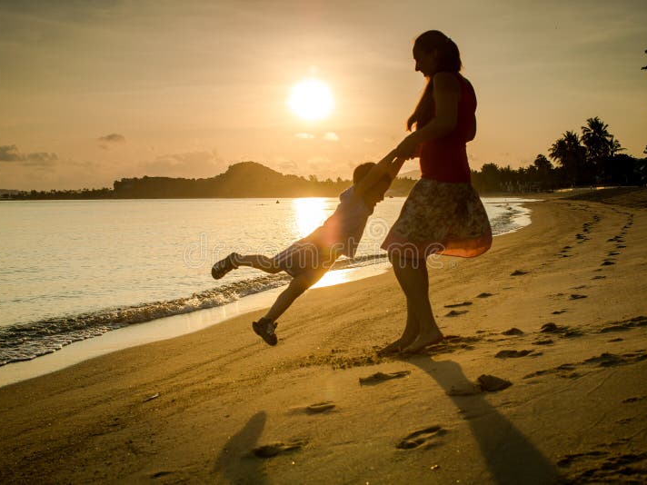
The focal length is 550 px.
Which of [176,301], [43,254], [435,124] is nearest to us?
[435,124]

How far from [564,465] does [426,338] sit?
87.3 inches

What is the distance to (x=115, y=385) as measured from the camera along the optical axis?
482cm

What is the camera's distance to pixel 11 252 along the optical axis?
25708mm

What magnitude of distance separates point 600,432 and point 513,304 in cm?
383

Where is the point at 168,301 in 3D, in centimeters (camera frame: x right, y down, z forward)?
(-299, 115, 1054)

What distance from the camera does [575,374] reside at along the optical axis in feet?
9.61

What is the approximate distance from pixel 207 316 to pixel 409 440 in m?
6.87

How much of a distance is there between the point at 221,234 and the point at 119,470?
3408 centimetres

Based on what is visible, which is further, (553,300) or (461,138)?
(553,300)

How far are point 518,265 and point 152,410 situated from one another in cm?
772

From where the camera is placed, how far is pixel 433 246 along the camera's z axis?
408 centimetres

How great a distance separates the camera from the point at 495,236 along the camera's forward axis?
21.4 metres

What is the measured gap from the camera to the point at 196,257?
2163cm

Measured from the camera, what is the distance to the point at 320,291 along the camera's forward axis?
1008cm

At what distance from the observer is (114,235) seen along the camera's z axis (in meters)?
36.6

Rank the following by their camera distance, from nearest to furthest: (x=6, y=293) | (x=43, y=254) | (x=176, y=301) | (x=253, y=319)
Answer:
(x=253, y=319), (x=176, y=301), (x=6, y=293), (x=43, y=254)

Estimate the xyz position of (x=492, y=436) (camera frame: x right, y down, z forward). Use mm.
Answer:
(736, 847, 2392)

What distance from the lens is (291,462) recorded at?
2.48 metres

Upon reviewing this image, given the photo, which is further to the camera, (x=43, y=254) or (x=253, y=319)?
(x=43, y=254)

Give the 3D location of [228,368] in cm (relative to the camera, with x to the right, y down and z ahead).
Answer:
(-84, 111, 484)

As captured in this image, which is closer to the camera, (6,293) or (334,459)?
(334,459)

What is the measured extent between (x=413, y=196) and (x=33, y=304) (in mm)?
10334
